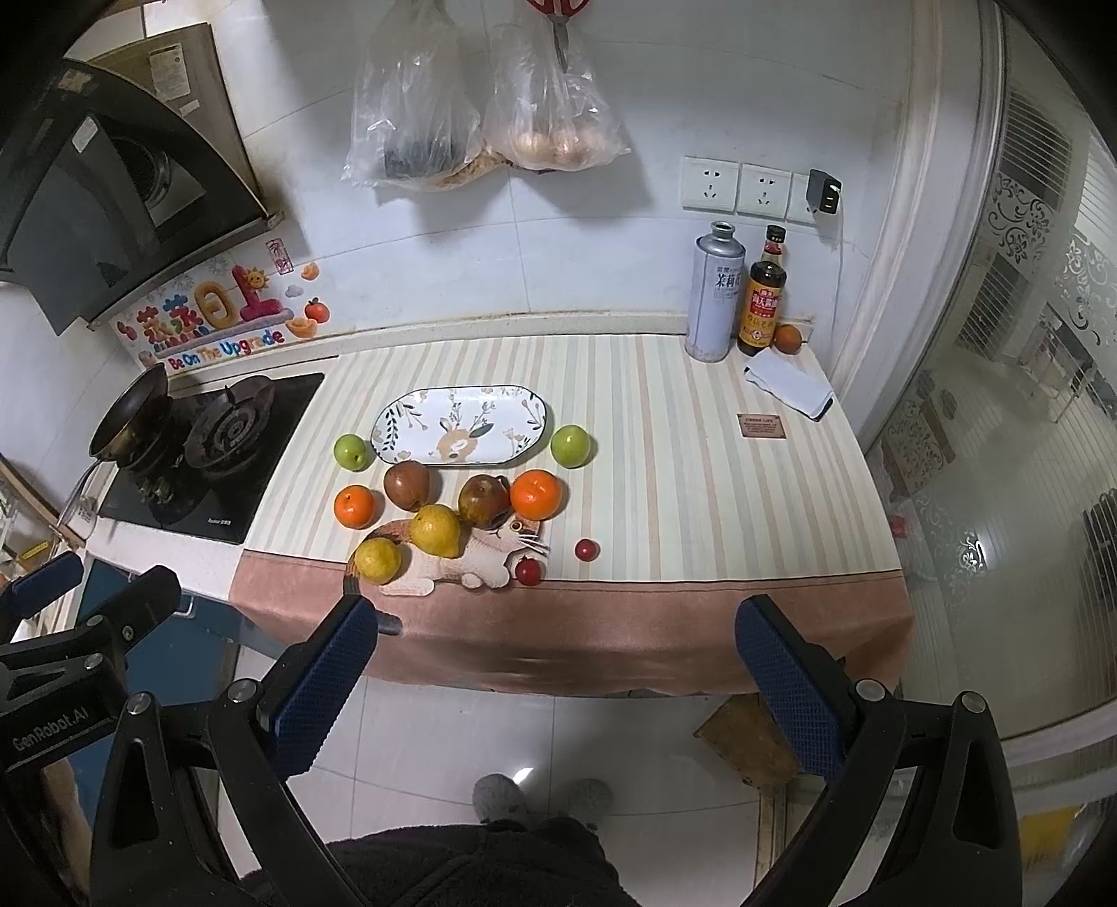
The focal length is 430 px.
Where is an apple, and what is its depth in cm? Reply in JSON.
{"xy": [572, 445], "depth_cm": 57.0}
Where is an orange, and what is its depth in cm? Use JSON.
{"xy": [537, 492], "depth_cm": 53.4}
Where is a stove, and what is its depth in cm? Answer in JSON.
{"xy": [203, 476], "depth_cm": 66.7}
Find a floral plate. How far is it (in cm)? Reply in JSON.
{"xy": [440, 426], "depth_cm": 66.8}
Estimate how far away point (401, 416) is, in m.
0.684
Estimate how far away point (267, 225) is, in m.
0.507
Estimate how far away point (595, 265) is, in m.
0.679
